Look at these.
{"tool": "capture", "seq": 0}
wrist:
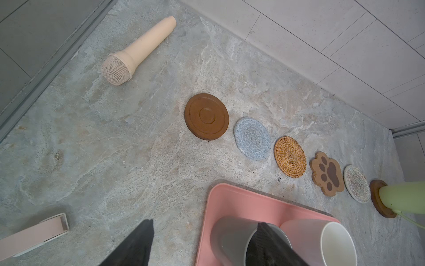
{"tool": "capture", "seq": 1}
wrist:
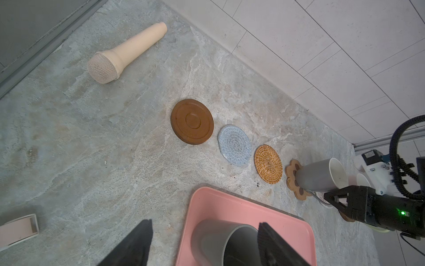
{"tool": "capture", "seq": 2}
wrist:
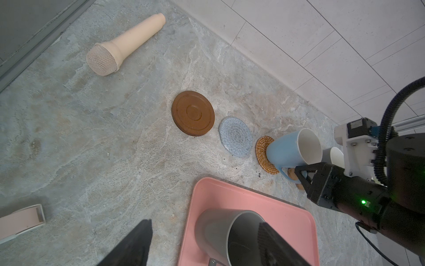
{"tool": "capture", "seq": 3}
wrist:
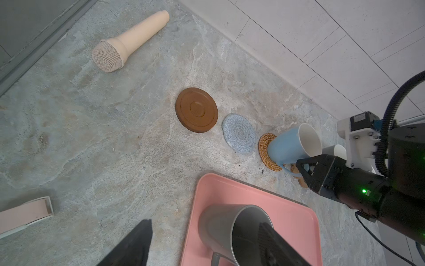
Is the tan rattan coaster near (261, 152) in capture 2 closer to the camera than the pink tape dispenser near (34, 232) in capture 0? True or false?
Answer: false
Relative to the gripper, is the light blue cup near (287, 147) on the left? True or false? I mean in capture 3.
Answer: false
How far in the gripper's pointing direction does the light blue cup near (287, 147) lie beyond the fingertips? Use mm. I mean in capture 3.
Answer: 247 millimeters
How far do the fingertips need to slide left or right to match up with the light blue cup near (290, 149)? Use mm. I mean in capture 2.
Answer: right 192 millimeters
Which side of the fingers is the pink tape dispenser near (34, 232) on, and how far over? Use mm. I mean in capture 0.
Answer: left 214 millimeters
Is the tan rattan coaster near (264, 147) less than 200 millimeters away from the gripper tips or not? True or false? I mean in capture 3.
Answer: false
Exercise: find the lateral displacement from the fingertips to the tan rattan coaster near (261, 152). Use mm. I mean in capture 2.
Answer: right 155 millimeters
